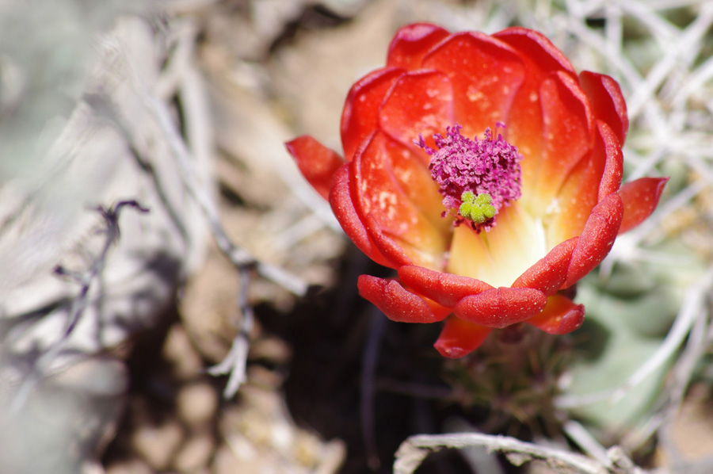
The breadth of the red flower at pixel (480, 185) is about 4 centimeters.
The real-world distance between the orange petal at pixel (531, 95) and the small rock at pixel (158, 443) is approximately 9 centimeters.
